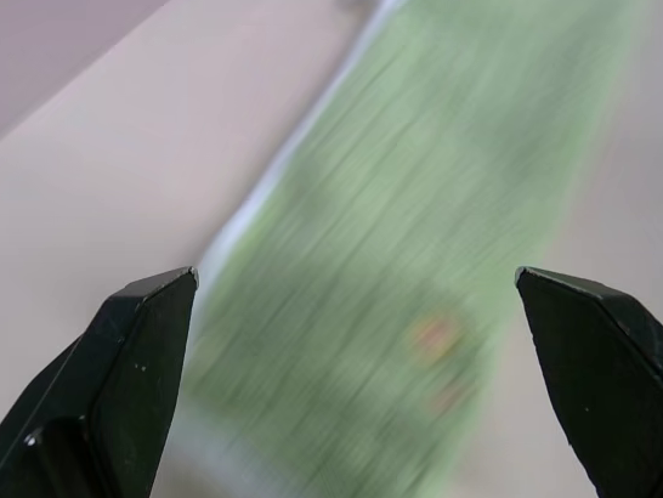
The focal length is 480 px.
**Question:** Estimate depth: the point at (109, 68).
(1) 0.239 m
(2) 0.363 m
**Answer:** 1

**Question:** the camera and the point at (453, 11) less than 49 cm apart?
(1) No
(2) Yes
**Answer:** 2

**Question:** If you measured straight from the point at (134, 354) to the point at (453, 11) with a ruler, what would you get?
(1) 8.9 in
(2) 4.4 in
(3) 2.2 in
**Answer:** 1

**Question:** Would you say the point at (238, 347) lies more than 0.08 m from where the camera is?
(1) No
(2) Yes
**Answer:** 2

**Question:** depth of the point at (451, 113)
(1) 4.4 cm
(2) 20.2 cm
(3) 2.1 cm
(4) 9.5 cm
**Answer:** 2

